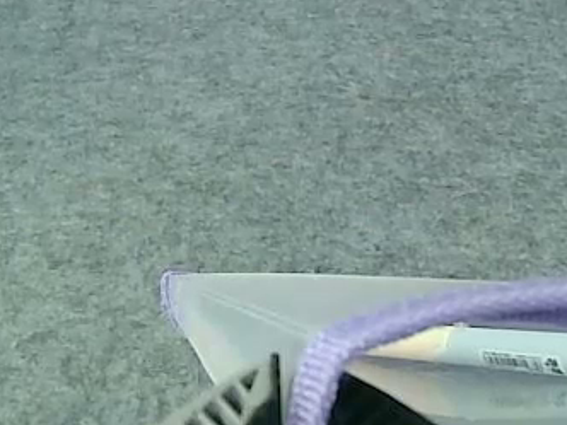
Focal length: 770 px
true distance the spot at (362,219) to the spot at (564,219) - 9.8cm
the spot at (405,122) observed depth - 41.4cm
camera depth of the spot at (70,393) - 31.2cm
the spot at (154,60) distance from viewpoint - 44.8cm
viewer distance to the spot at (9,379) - 31.7cm
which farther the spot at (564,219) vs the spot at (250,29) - The spot at (250,29)
